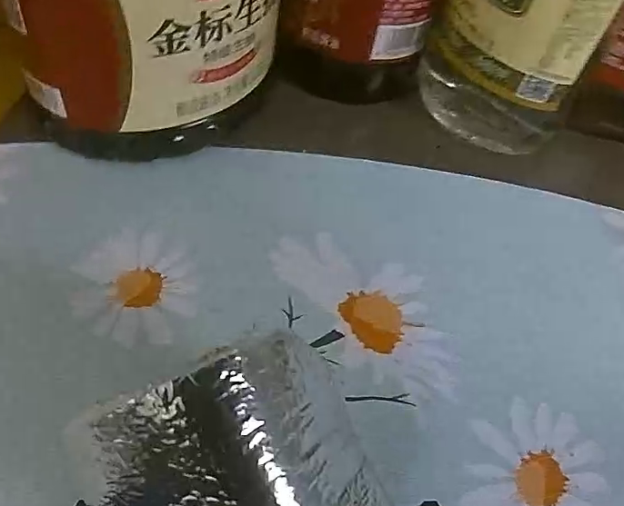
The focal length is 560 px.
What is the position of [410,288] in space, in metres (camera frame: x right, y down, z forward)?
(0.033, 0.011, 0.186)

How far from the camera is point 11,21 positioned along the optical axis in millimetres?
155

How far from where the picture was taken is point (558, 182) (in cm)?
22.6

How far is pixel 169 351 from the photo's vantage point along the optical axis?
0.163 meters

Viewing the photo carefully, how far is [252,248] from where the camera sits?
0.186 meters

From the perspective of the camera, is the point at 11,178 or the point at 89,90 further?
the point at 11,178

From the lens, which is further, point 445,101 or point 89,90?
point 445,101

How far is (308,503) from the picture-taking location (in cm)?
8.5

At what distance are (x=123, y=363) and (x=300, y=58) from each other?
13.6cm

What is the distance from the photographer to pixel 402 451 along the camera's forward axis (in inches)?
6.16

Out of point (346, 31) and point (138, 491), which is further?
point (346, 31)

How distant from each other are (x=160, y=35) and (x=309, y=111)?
8.3cm

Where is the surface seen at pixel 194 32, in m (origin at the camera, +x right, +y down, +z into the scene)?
(-0.033, -0.068, 0.158)

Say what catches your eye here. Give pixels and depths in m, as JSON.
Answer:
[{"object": "daisy-print mat", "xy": [533, 328], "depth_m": 0.186}]

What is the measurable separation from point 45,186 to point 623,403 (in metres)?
0.224

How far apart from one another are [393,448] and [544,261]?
3.81 inches

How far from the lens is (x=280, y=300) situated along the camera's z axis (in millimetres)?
177

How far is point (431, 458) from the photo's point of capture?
0.513ft
